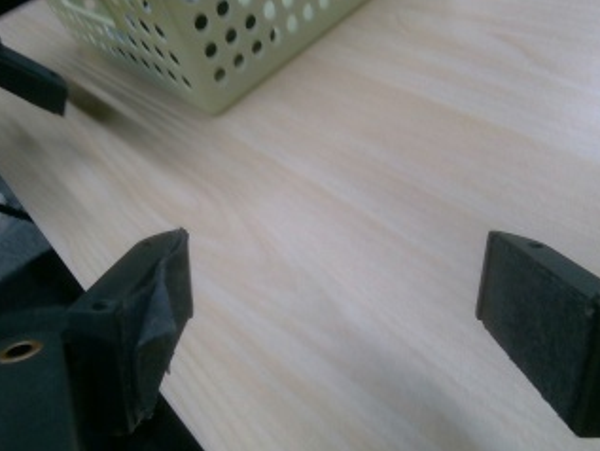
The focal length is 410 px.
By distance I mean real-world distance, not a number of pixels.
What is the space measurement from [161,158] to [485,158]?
0.171 m

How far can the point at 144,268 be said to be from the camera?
0.077 meters

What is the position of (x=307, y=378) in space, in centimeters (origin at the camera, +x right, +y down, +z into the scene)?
(0.3, 5.4, 14.6)

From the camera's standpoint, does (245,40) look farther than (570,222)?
Yes

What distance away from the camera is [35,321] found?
11.35 inches

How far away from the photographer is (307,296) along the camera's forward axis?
0.165 meters

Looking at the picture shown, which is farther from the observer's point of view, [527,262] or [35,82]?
[35,82]

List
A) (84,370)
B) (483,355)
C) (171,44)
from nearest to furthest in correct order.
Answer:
(84,370)
(483,355)
(171,44)

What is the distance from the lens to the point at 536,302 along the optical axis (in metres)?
0.080

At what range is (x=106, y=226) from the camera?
0.211 meters

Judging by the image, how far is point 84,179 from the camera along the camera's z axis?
238mm

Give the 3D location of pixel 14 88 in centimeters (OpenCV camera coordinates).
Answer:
(-16.4, -7.9, 23.3)

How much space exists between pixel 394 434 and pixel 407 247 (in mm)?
71

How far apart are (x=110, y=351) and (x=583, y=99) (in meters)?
0.231

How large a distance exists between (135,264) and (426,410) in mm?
104

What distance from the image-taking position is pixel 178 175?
0.223 m

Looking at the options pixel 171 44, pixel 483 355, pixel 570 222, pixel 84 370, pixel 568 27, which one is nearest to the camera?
pixel 84 370

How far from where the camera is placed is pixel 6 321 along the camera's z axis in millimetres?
300

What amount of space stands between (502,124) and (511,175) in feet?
0.111

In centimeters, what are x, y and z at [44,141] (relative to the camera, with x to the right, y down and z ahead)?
(-16.9, -5.6, 26.9)

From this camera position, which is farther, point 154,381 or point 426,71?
point 426,71

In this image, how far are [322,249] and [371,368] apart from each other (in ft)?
0.178

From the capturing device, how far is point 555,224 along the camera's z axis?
16.3 centimetres
